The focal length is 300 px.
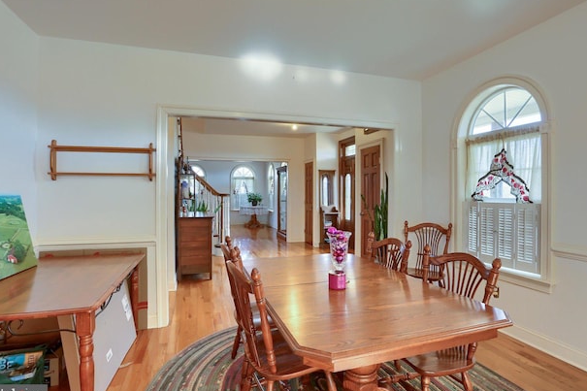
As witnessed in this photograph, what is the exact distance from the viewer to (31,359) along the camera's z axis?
1.87 m

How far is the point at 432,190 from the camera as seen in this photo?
373 cm

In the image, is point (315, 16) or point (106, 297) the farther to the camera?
point (315, 16)

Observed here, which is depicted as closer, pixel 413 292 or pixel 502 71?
pixel 413 292

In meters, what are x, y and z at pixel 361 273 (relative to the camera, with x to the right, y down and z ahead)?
(0.46, 0.53, 2.08)

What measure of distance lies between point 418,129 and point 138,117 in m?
3.21

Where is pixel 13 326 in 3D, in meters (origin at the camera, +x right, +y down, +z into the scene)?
(-2.10, 0.98, 2.25)

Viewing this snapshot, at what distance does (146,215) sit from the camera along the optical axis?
2888 millimetres

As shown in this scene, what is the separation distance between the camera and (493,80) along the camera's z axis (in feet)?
9.75

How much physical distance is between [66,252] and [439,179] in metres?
3.92

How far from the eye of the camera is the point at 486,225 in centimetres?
307

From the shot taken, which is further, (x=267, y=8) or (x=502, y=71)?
(x=502, y=71)

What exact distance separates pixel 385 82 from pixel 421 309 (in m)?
3.03

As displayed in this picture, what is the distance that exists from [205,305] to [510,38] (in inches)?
162

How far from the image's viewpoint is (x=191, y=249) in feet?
14.6

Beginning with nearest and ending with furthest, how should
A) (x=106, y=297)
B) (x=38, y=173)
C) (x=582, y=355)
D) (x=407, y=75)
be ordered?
1. (x=106, y=297)
2. (x=582, y=355)
3. (x=38, y=173)
4. (x=407, y=75)

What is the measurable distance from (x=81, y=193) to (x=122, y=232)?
0.50m

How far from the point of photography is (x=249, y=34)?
2690 mm

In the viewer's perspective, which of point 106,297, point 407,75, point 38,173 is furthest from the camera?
point 407,75

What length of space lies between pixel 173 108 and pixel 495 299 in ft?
11.8

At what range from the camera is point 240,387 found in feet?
6.56

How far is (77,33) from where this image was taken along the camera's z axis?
2.66 meters

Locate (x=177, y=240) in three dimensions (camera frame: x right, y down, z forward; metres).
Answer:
(-1.74, 0.67, 4.52)
